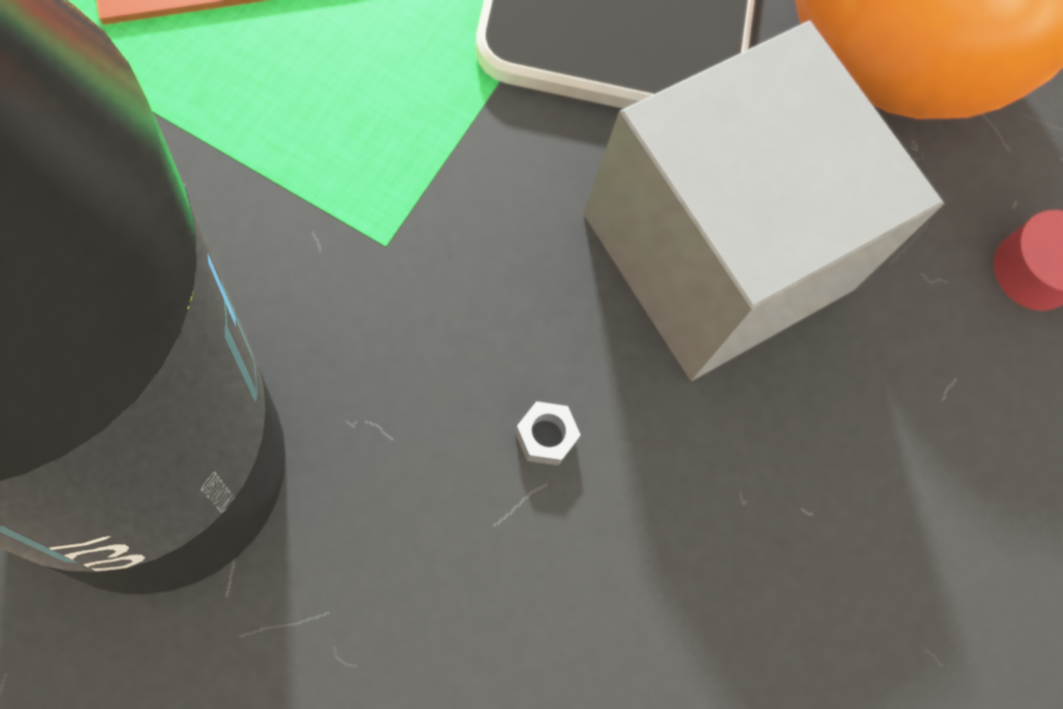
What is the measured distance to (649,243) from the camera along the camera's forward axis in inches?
9.93

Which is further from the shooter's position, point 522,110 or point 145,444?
point 522,110

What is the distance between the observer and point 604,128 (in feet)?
0.953

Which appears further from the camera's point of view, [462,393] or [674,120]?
[462,393]

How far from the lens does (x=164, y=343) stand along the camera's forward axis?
0.138 m

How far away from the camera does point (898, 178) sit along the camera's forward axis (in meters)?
0.235

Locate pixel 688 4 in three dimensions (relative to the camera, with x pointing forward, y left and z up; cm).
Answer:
(29.6, -4.3, 9.5)

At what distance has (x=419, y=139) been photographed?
283 mm

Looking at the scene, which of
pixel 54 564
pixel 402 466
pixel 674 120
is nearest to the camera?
pixel 54 564

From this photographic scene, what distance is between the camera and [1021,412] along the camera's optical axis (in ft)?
0.910

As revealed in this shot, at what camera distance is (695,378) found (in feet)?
0.882

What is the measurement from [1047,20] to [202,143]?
0.668 feet

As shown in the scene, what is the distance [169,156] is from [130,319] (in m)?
0.024

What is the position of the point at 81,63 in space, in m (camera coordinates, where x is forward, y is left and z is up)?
(0.113, 0.046, 0.030)

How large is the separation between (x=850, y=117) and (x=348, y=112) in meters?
0.126

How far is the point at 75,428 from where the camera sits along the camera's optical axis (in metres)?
0.131

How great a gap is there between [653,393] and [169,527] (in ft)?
0.404

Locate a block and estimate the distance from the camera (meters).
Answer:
(752, 197), 0.230 meters
